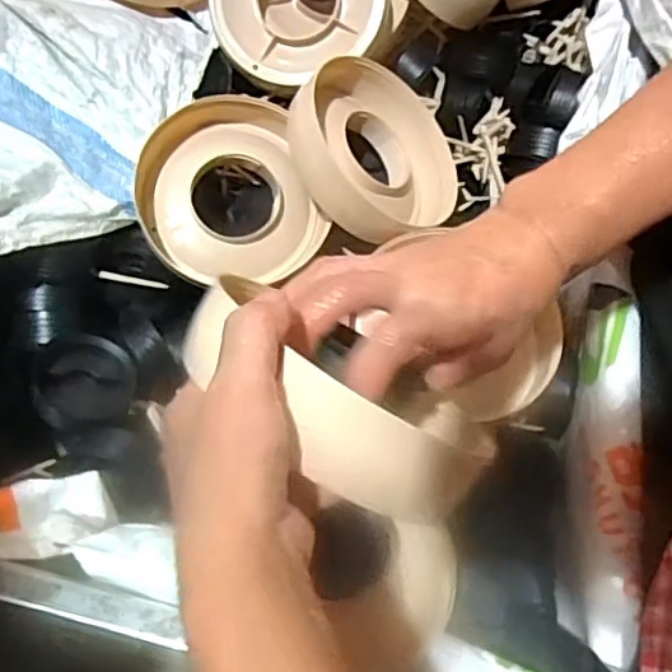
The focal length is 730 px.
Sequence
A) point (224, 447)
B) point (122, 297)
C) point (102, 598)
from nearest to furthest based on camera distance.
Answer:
1. point (224, 447)
2. point (102, 598)
3. point (122, 297)

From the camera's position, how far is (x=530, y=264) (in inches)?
13.92

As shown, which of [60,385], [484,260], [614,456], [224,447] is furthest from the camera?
[60,385]

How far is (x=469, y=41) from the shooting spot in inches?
27.88

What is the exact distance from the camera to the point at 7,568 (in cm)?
43.4

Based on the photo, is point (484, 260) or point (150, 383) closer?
point (484, 260)

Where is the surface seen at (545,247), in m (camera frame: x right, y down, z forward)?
(0.100, -0.043, 0.353)

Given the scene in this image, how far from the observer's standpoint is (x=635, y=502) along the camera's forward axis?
47.2cm

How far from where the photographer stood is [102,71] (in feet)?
1.94

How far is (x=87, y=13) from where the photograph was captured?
597mm

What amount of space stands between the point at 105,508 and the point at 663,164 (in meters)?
0.38

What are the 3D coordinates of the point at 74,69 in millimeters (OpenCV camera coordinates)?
(-218, -222, 592)

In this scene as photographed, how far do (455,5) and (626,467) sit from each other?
41.9cm

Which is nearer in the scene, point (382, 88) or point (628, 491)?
point (628, 491)

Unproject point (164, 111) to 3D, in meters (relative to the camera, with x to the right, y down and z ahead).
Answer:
(-0.143, -0.187, 0.596)

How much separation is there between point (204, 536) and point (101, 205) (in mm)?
398

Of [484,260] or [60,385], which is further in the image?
[60,385]

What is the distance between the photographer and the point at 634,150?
340 mm

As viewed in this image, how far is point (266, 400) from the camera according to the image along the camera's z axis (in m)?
0.27

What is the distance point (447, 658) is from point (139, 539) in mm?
189

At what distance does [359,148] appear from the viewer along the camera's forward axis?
26.40 inches

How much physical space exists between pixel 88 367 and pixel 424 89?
1.362ft

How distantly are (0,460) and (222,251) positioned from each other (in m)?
0.23
